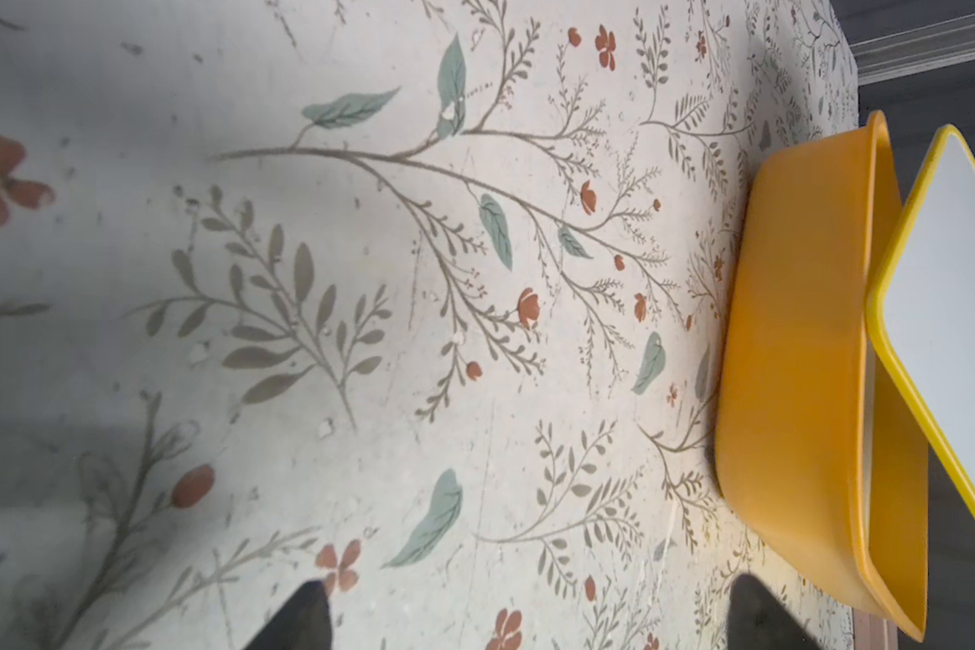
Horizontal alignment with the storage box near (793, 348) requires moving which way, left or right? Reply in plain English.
The lateral correction needed for the storage box near (793, 348) is to the right.

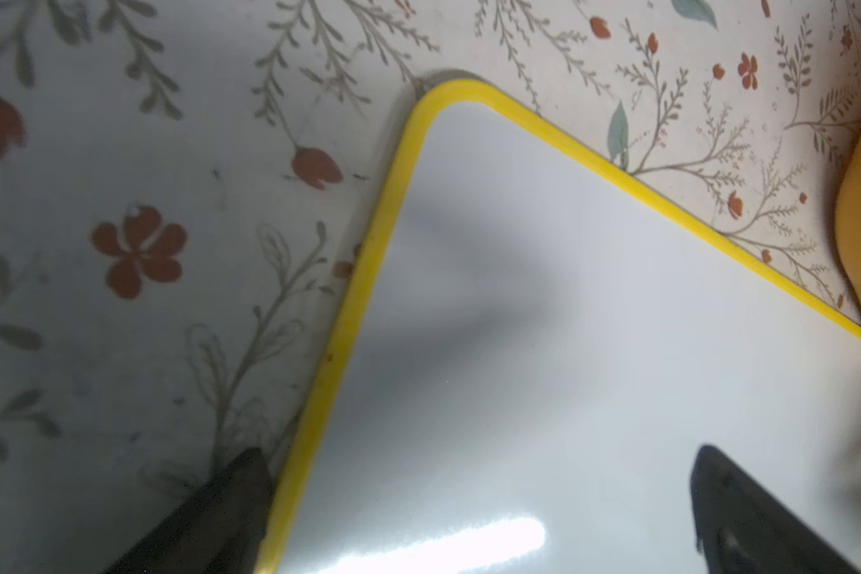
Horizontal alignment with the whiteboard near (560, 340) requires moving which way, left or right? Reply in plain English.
The lateral correction needed for the whiteboard near (560, 340) is to the right.

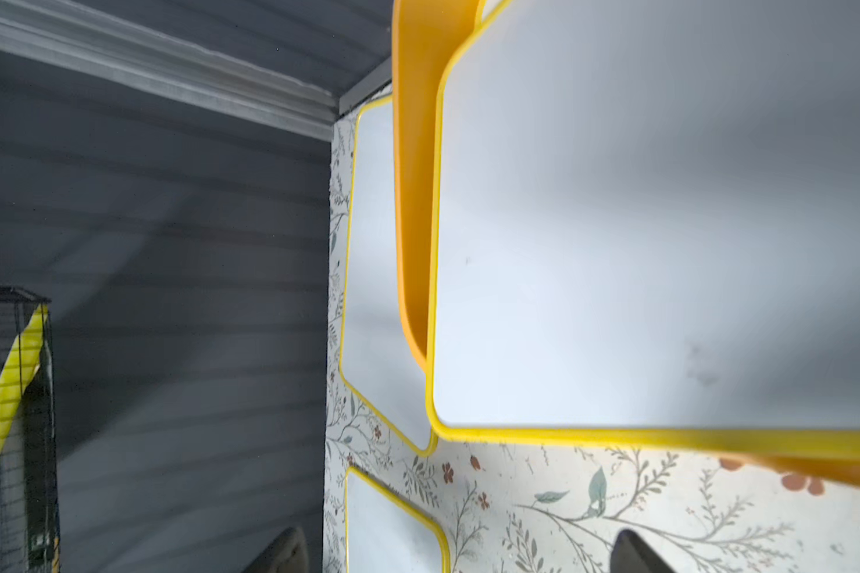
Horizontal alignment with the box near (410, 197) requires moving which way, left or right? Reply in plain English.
The lateral correction needed for the box near (410, 197) is to the left.

